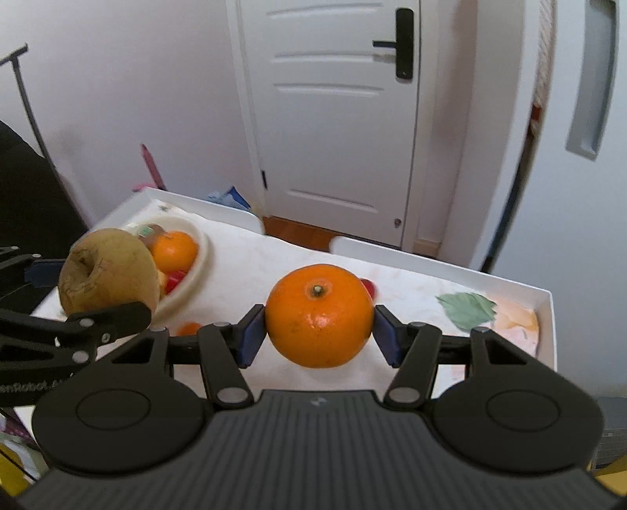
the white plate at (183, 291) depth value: 30cm
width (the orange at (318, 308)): 5cm
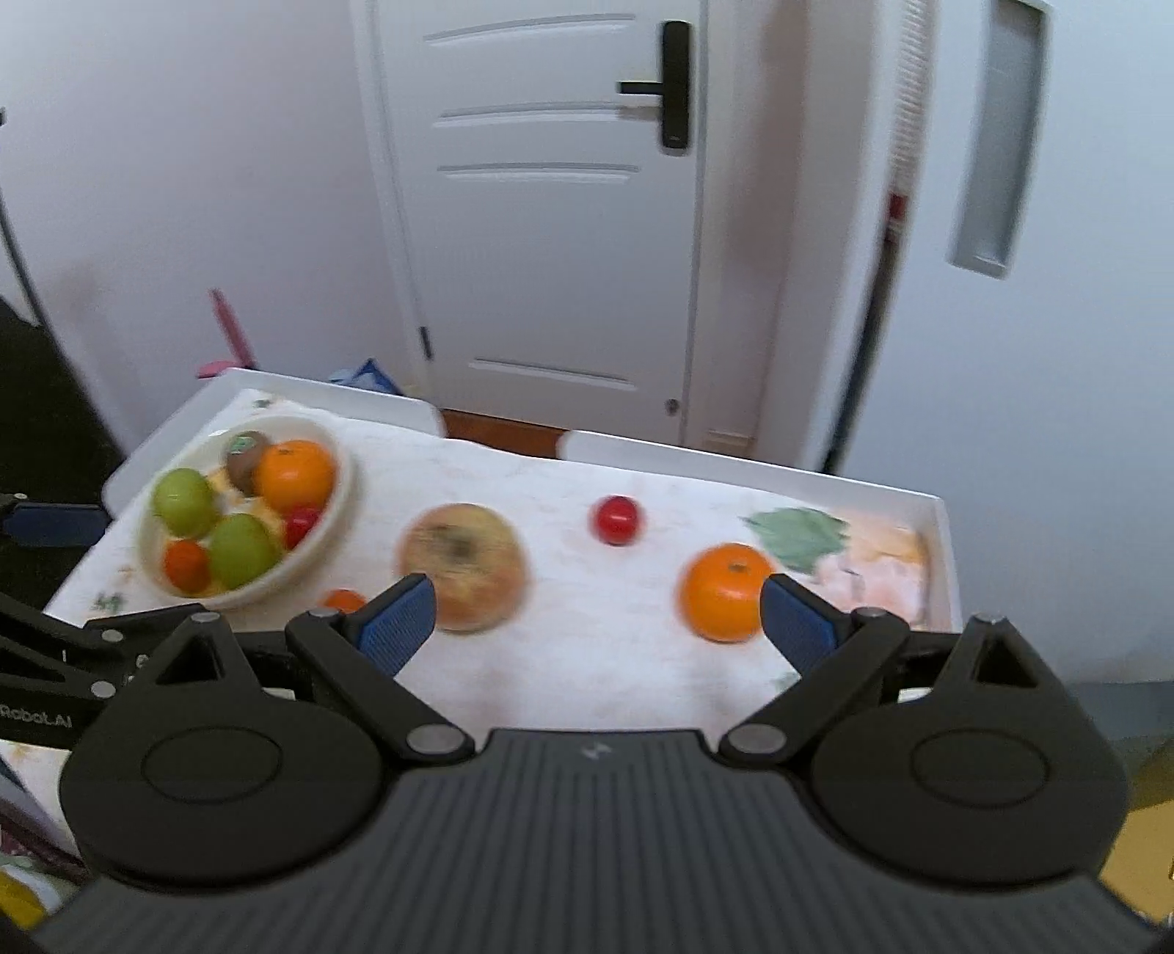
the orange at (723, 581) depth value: 28cm
